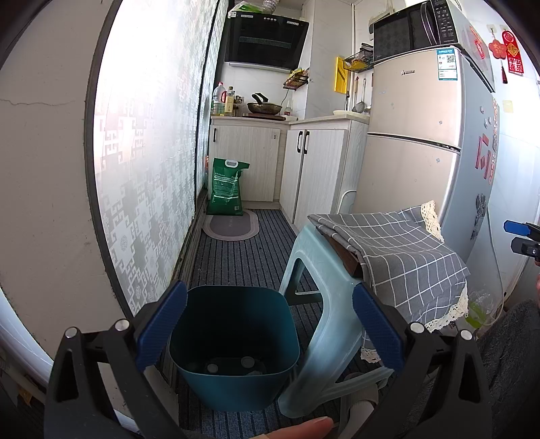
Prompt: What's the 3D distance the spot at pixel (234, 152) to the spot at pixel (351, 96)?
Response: roughly 104.6 cm

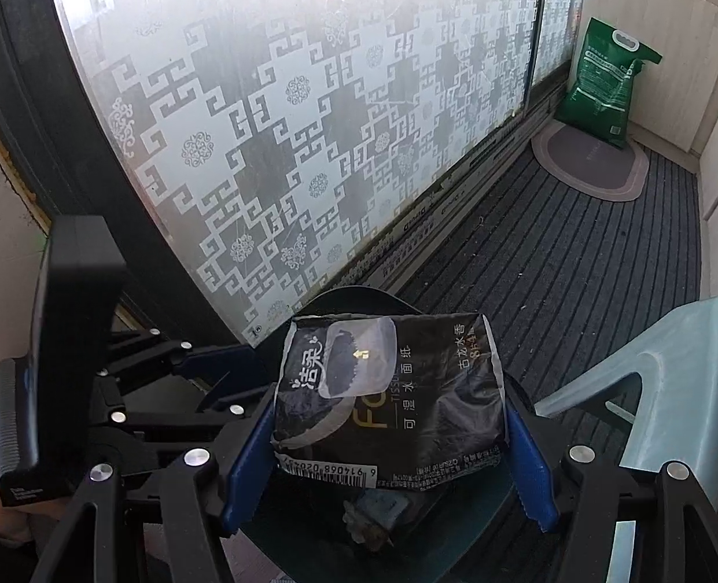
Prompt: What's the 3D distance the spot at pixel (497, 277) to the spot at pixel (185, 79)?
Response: roughly 60.5 cm

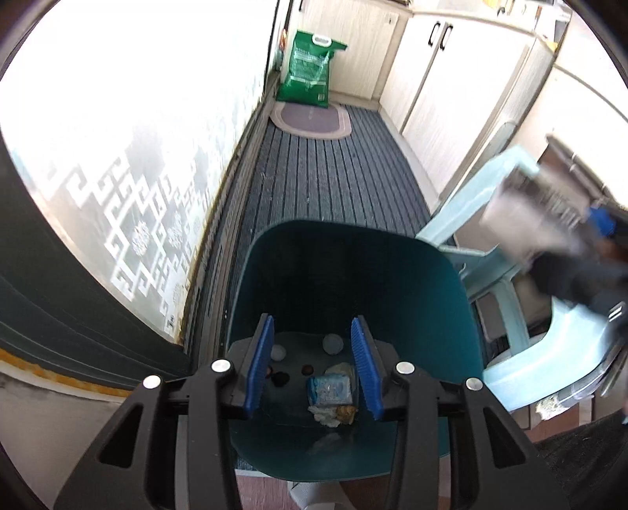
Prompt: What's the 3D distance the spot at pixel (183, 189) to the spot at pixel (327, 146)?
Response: roughly 72.3 cm

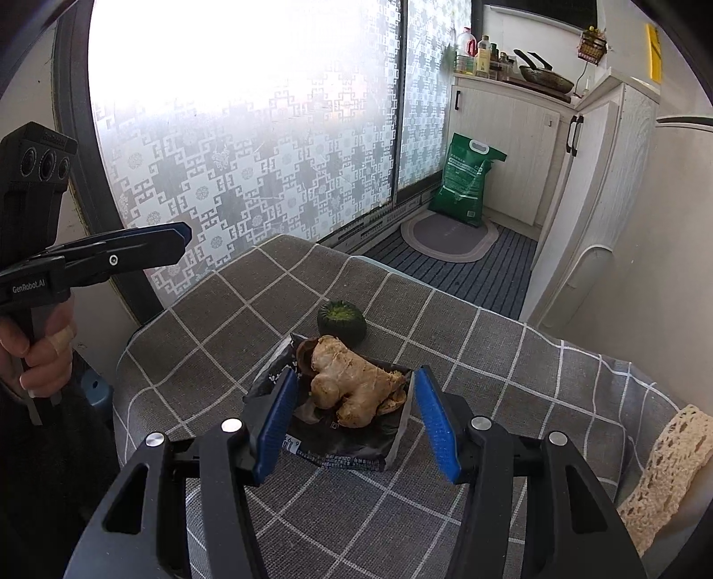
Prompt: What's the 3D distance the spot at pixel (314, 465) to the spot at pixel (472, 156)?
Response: roughly 133.8 cm

